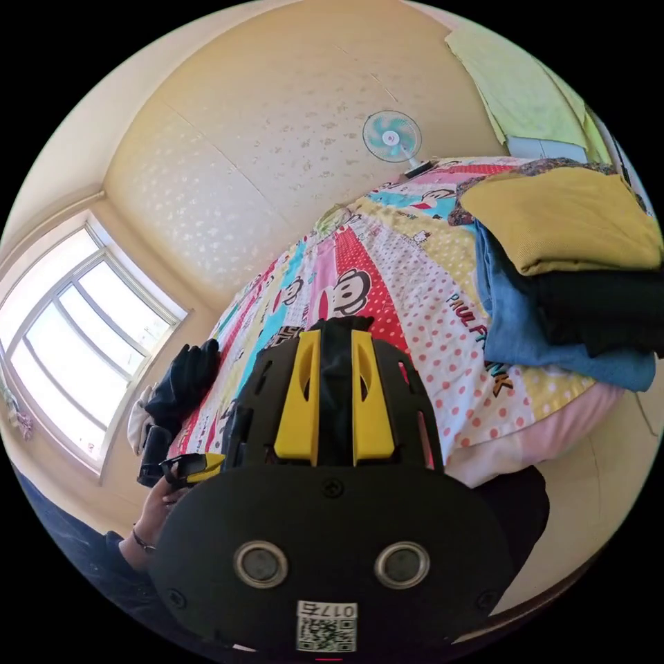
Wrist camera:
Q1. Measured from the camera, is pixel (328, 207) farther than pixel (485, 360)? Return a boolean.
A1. True

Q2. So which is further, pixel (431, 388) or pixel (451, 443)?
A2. Pixel (431, 388).

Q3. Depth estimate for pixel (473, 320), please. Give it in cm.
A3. 25.1 cm.

